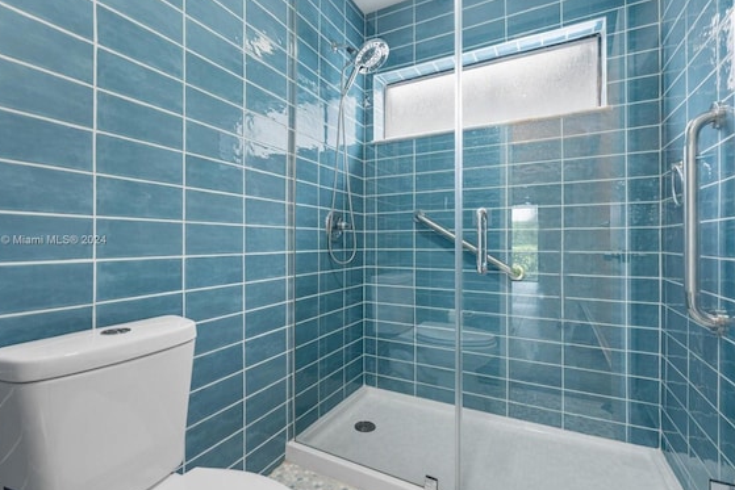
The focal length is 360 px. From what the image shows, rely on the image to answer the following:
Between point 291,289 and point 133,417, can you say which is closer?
point 133,417

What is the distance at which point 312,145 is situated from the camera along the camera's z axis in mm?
1733

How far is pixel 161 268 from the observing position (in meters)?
1.05

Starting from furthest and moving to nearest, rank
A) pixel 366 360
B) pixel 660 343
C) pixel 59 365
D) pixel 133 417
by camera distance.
pixel 366 360 > pixel 660 343 > pixel 133 417 > pixel 59 365

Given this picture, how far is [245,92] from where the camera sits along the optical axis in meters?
1.35

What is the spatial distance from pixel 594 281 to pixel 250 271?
1.52m

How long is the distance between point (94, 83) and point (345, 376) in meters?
1.65

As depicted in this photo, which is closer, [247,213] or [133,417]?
[133,417]

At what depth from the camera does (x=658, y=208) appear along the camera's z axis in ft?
5.02

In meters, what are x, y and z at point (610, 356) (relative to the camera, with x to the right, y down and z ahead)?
(1.09, 0.50, 1.64)

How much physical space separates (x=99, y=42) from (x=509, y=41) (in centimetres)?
181

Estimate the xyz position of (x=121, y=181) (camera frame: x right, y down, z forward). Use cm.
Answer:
(-67, -17, 94)

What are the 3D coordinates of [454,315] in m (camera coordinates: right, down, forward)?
(0.42, 0.34, 1.74)

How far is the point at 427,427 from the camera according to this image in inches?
70.3

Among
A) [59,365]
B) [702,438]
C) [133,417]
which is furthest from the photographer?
[702,438]

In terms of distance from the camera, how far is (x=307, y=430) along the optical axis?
5.58 feet

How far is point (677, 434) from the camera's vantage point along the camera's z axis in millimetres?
1438

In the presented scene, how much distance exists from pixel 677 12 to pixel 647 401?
1.60 m

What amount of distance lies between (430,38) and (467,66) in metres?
0.26

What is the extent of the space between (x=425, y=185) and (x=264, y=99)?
0.88 metres

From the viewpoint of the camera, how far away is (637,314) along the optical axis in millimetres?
1603

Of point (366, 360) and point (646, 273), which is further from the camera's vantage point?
point (366, 360)

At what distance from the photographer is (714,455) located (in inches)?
45.1
